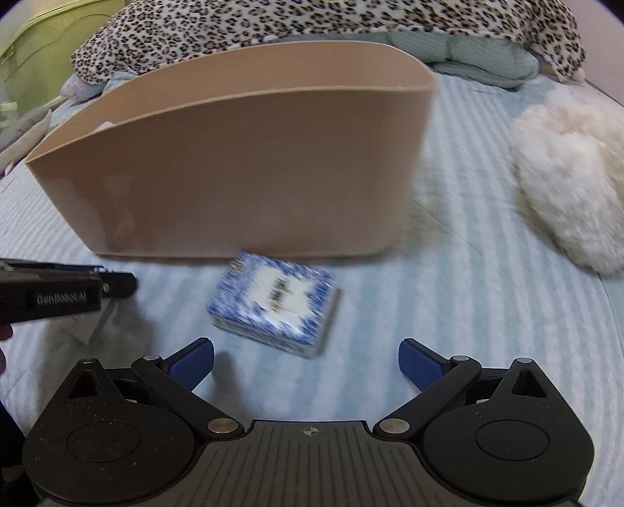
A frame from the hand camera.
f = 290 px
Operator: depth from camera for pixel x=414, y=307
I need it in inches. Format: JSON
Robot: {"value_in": 6.7}
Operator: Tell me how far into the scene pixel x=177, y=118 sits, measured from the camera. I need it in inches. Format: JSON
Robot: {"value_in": 4.1}
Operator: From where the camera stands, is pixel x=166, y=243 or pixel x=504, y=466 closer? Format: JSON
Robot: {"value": "pixel x=504, y=466"}
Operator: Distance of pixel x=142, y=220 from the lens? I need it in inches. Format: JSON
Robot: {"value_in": 6.3}
